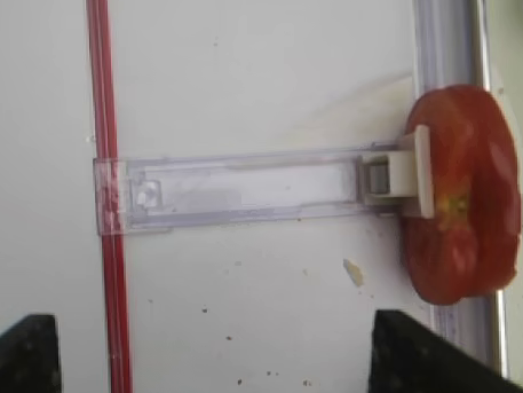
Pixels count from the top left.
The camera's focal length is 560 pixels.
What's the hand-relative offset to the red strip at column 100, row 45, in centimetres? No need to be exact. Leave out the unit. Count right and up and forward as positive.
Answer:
-6, +5, +20
